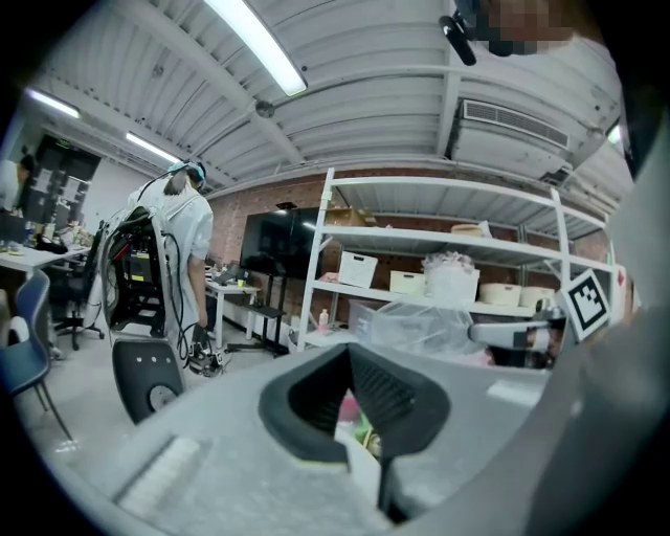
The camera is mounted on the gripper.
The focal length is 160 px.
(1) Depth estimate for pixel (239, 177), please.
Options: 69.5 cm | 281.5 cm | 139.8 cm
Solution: 281.5 cm
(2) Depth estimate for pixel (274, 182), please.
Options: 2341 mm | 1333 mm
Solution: 2341 mm
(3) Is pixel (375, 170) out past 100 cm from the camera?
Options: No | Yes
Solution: Yes
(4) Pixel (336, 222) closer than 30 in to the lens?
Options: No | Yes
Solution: No
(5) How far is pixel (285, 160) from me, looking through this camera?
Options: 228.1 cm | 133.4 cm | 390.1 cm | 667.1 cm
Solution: 228.1 cm
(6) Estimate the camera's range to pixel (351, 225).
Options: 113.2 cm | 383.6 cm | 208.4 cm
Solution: 113.2 cm
